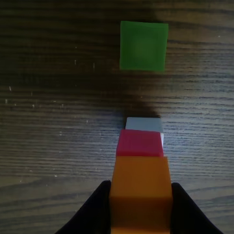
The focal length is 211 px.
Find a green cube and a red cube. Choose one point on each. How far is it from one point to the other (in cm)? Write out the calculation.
Green cube: pixel (142, 45), depth ≈ 11.6 cm
Red cube: pixel (140, 143), depth ≈ 12.1 cm
Gap in the image plane ≈ 5.5 cm
Depth gap = 12.1 - 11.6 = 0.5 cm
Distance = √(gap in the image plane² + depth gap²) = √(5.5² + 0.5²) = 5.5 cm
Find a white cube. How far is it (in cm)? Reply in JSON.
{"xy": [145, 123], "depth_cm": 15.2}
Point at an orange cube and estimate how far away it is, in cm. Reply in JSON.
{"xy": [142, 175], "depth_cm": 9.1}
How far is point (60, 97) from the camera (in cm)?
15.6
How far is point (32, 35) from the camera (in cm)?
14.0
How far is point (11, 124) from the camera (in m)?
0.164
